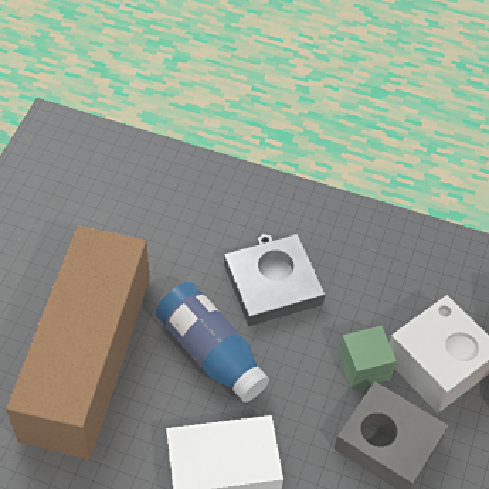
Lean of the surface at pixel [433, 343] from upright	90°
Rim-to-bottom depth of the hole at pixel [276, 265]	1.5 centimeters
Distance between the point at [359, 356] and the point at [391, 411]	5.5 centimeters
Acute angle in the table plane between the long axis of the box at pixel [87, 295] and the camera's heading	10°
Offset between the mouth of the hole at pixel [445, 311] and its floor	0.6 centimeters
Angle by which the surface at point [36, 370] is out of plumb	90°
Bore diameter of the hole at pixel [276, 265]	3.4 centimeters
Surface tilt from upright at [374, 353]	90°
